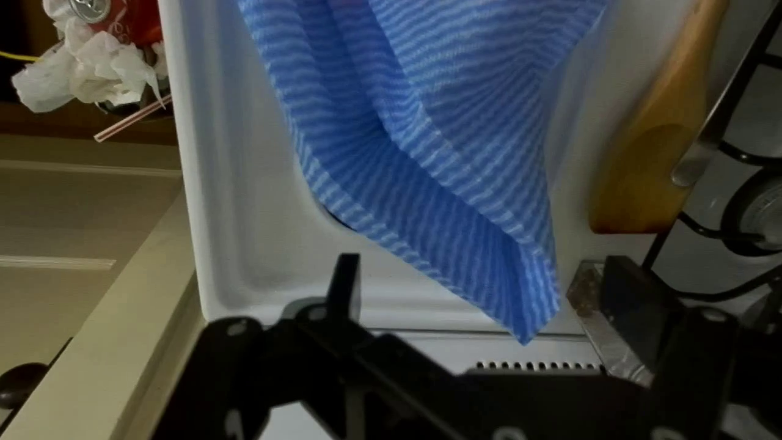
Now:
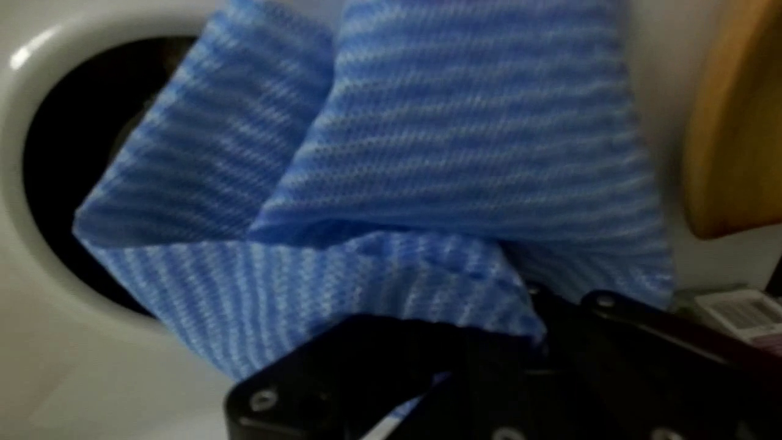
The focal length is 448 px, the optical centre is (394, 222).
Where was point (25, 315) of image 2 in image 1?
[292, 214]
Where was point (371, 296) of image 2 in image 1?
moved
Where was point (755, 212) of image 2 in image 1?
[622, 226]
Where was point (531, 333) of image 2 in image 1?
on the gripper
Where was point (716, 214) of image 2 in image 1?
[603, 223]
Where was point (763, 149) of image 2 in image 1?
[625, 199]
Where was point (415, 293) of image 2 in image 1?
moved
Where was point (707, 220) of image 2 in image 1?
[598, 226]
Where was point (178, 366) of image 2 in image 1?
[344, 252]
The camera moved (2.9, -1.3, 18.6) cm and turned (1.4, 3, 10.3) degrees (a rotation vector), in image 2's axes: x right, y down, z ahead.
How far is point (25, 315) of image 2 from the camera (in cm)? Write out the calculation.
Same point in image 1: (292, 214)
Lens distortion: small
With the camera's turn undone = (292, 214) rotated by (-1.4, -3, -10.3) degrees = (268, 246)
Parallax in x = 268 - 25 = 243 px
Pixels from centre = 268 - 394 = -126 px
Depth = (focal length · move right - pixels from centre · move ahead) / parallax = (448 · 2.9 - (-126) · 18.6) / 243 = (1299.2 - (-2343.6)) / 243 = 3642.8 / 243 = 15.0 cm
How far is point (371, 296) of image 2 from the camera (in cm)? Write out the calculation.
Same point in image 1: it moved, so can't triangulate
Depth by eye ≈ 10.7 cm
